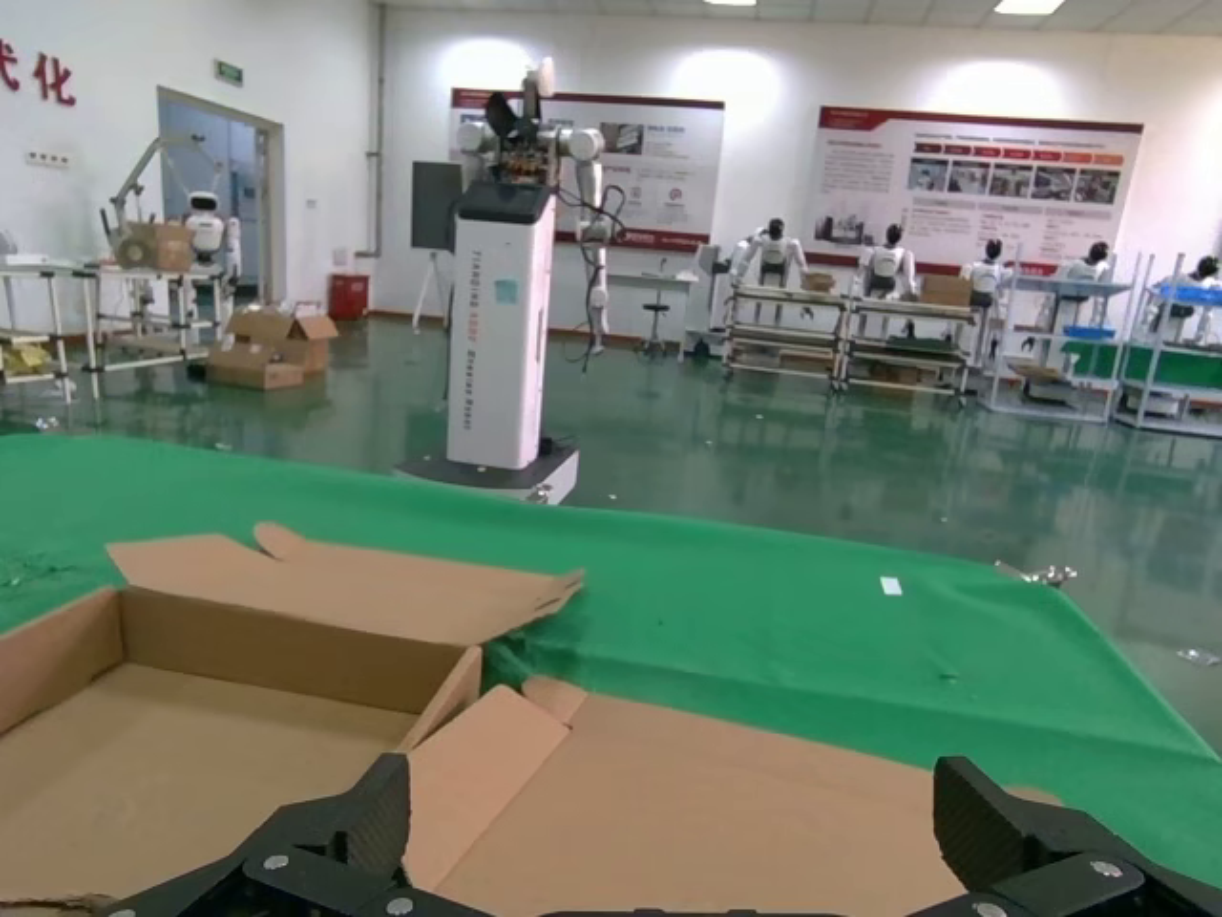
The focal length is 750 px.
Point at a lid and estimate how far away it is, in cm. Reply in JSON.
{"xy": [388, 593], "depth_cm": 59.6}
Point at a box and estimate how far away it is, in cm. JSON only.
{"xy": [205, 696], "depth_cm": 45.1}
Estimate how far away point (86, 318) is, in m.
4.471
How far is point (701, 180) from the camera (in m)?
6.591
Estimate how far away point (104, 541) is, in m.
0.652
